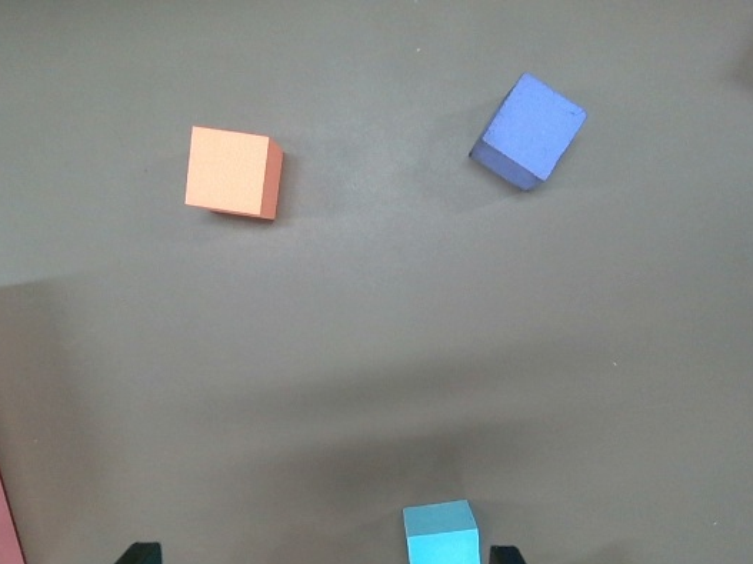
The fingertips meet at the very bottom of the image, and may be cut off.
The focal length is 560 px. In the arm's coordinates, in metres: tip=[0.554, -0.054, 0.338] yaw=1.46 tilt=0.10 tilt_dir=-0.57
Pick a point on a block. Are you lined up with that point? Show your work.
Block: at (535, 124)
Going straight down, the gripper lands at: (368, 350)
Gap right in the picture ≈ 0.131 m
Gap up in the picture ≈ 0.182 m
Picture right, in the arm's axes = (cos(yaw), sin(yaw)) = (cos(1.46), sin(1.46)) = (0.111, 0.994)
Picture up, in the arm's axes = (-sin(yaw), cos(yaw)) = (-0.994, 0.111)
Move = gap right × picture right + gap up × picture up = 0.131 × (0.111, 0.994) + 0.182 × (-0.994, 0.111) = (-0.166, 0.150) m
Goal = tip + move = (0.554, -0.054) + (-0.166, 0.150) = (0.388, 0.096) m
Distance to move = √((-0.166)² + 0.150²) = 0.224 m
Lined up (within 0.02 m)? 0.224 ≥ 0.02, so no
